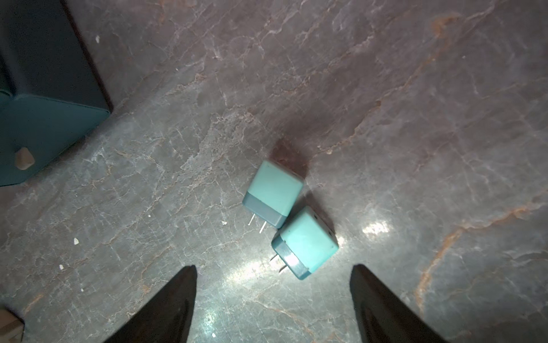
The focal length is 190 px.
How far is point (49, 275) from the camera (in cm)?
27.2
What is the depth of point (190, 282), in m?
0.09
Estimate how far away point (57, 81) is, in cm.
18.2
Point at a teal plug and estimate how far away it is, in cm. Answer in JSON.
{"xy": [305, 244], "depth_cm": 16.3}
